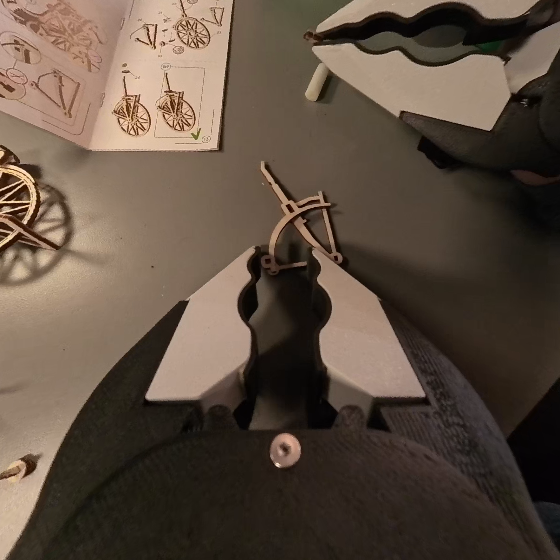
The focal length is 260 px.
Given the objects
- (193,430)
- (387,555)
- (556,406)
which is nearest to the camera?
(387,555)

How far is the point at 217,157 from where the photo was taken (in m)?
0.174

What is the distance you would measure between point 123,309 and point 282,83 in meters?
0.193

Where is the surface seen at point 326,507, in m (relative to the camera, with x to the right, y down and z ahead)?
(0.008, 0.038, 0.043)

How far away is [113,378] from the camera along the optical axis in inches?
2.72

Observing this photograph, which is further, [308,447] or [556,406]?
[556,406]

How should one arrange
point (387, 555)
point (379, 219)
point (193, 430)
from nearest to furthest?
point (387, 555)
point (193, 430)
point (379, 219)

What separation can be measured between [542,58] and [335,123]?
0.107m

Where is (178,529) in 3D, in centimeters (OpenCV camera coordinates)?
(-1.6, 4.0, 4.2)

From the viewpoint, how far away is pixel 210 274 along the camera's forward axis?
152 mm

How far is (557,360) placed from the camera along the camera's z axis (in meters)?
0.135

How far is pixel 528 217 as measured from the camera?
15.7 cm

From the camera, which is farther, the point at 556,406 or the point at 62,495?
the point at 556,406

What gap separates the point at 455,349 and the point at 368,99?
18.1cm

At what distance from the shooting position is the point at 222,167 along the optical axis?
0.172 m

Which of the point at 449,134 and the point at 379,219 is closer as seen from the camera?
the point at 449,134

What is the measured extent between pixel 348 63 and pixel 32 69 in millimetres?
192

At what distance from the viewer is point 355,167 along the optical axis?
170 millimetres

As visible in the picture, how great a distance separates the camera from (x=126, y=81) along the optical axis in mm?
191

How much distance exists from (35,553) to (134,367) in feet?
0.115

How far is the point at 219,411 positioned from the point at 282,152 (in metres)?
0.165

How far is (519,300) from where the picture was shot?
14.4 cm

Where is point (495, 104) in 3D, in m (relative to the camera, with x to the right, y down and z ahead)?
(0.093, -0.076, 0.106)
